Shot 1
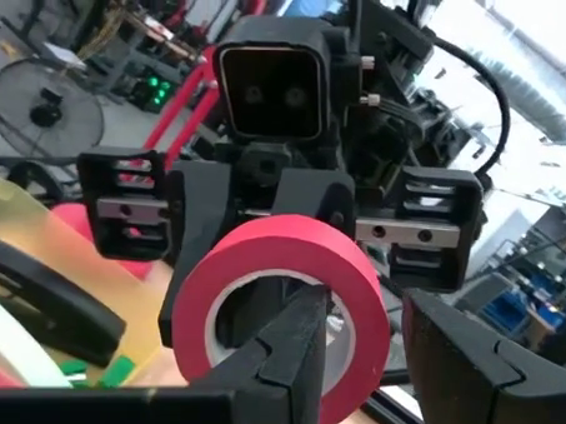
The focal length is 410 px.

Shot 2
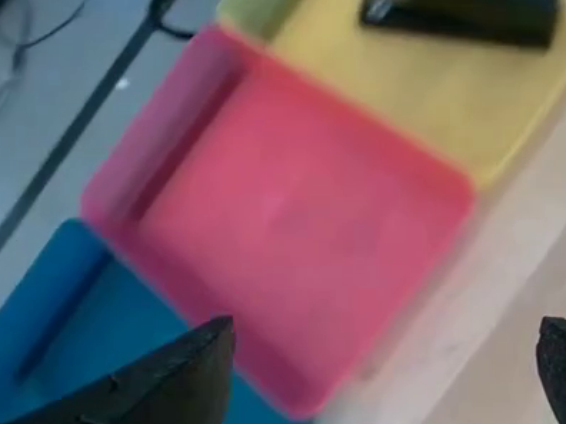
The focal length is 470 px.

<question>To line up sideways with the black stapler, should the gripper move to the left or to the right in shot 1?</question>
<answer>left</answer>
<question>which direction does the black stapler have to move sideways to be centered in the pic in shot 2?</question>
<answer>left</answer>
